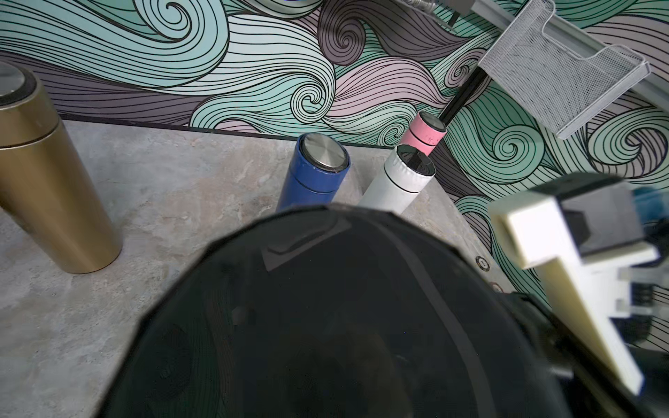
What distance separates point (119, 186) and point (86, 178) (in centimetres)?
16.9

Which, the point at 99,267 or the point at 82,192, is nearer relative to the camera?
the point at 82,192

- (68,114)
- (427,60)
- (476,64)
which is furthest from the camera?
(476,64)

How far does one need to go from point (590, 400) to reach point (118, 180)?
21.84 inches

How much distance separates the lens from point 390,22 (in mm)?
526

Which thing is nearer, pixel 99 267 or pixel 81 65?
pixel 99 267

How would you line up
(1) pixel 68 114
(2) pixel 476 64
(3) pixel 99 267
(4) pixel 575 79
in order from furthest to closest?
1. (2) pixel 476 64
2. (4) pixel 575 79
3. (1) pixel 68 114
4. (3) pixel 99 267

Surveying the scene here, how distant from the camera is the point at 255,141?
561 mm

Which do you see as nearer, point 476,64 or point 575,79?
point 575,79

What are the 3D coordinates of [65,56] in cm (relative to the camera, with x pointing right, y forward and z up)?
(-43.5, 38.4, 24.2)

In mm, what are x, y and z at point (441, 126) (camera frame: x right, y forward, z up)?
(209, 437, 152)

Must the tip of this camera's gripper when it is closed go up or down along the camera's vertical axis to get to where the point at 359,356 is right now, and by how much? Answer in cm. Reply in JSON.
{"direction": "up", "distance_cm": 2.0}

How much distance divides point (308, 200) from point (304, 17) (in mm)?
401

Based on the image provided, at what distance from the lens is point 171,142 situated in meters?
0.467

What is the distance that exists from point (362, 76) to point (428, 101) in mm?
275

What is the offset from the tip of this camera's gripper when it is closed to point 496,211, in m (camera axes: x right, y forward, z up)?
(0.088, 0.029, 0.051)

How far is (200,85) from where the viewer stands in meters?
0.487

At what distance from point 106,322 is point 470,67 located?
3.166 feet

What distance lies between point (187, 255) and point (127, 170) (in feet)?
0.614

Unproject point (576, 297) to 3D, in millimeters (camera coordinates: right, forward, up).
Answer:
(114, 108, -37)

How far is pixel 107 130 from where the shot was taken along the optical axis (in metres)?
0.428

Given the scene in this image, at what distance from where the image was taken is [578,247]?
105mm

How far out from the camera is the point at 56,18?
1.151 ft

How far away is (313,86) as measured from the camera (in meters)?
0.579

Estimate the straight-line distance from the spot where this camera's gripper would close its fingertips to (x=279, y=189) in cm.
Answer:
43.3

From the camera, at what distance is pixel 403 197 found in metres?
0.330

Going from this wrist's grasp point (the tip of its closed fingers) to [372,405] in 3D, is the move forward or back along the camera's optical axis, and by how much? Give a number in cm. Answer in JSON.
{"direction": "back", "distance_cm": 4.5}
